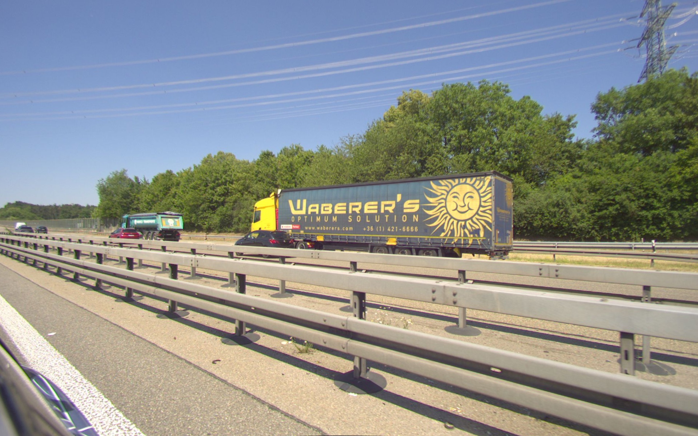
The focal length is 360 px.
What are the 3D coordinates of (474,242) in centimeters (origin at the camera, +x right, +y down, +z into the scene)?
(539, 105, 1499)

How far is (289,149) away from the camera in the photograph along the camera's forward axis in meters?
65.1

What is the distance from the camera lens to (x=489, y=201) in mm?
14729

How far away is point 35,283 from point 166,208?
62.8 m

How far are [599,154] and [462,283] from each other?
3226cm

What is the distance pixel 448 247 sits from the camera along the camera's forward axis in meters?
15.7

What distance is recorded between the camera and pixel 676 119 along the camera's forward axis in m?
30.2

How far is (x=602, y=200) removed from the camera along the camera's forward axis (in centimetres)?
3045

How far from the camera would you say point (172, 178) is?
7374 centimetres

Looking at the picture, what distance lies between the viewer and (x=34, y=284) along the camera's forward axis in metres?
9.81

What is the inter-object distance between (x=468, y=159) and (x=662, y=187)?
649 inches

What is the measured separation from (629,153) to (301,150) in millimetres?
47440

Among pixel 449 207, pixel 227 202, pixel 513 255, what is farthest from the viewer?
pixel 227 202

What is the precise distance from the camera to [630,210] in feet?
95.6

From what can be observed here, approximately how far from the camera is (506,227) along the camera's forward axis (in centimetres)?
1423

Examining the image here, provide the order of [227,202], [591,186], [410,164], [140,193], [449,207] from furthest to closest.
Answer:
[140,193] → [227,202] → [410,164] → [591,186] → [449,207]

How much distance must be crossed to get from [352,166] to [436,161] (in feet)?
33.1

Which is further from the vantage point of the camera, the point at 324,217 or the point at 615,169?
the point at 615,169

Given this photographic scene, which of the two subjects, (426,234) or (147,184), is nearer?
(426,234)

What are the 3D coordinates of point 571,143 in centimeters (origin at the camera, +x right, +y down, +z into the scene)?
(2373, -741, 3782)

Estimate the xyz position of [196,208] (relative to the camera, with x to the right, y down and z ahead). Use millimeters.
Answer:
(-25242, -1435, 62411)

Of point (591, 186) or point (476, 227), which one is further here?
point (591, 186)

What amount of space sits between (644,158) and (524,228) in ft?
89.0
